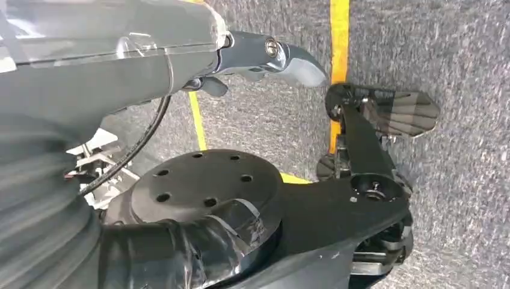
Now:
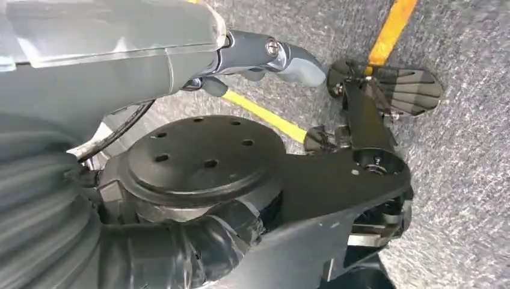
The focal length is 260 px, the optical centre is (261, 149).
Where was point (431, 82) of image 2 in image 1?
[427, 103]
